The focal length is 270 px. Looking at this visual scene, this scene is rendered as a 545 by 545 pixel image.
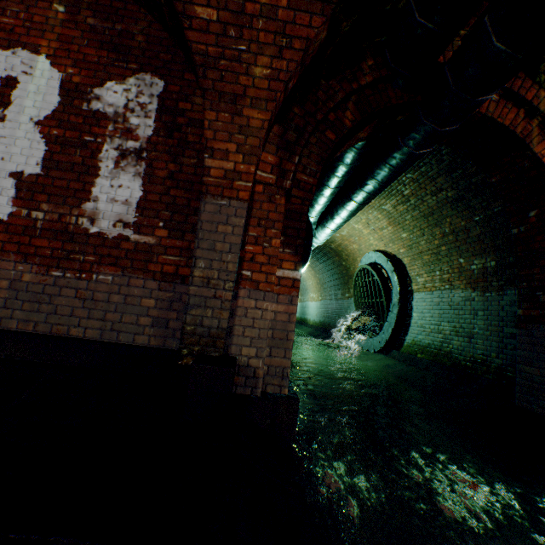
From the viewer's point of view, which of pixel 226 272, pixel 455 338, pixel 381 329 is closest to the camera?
pixel 226 272

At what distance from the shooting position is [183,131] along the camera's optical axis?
3012mm

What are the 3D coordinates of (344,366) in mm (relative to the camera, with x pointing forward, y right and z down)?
(7891, 2084, 2725)

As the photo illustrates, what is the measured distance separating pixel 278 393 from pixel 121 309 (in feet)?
5.91

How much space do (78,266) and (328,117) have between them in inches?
124

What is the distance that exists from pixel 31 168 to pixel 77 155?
47 centimetres

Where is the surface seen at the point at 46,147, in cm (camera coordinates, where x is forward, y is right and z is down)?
(287, -238, -131)

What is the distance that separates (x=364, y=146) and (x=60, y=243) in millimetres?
4411

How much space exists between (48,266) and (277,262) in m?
2.29

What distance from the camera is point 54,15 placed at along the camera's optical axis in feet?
10.0

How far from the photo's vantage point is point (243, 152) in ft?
9.09

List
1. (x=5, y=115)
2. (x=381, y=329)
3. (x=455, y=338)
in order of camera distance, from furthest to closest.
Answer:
1. (x=381, y=329)
2. (x=455, y=338)
3. (x=5, y=115)

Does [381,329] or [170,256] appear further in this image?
[381,329]

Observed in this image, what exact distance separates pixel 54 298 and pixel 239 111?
8.60 feet

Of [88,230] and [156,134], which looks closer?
[88,230]

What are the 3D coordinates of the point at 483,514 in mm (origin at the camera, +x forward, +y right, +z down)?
(2223, 1719, 1976)

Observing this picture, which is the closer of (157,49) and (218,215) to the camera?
(218,215)

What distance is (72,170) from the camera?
286cm

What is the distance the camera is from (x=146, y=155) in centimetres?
295

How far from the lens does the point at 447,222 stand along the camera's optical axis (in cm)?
600

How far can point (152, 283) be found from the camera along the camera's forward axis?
279 cm

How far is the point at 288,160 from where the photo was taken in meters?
2.94

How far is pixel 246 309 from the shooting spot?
2.73 m
